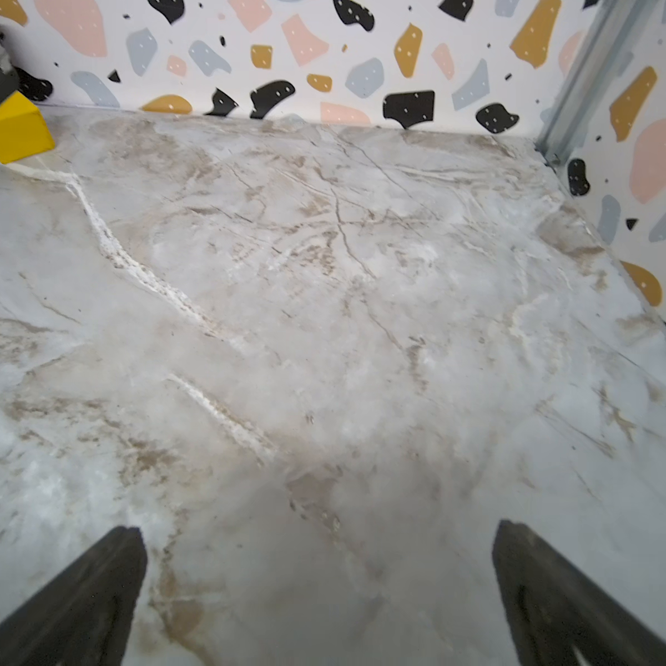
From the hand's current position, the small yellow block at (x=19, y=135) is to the left.
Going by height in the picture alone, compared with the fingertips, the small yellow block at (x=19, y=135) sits higher.
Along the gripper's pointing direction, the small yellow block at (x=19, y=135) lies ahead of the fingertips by 10 in.
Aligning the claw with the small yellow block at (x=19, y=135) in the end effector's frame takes 9 in to the left and 3 in up.
